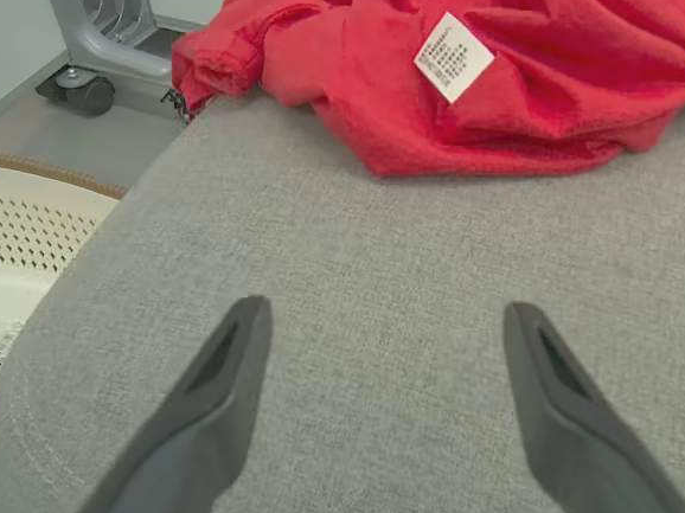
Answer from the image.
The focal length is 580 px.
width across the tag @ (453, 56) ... 1 inch
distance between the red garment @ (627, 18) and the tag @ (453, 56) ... 3 inches
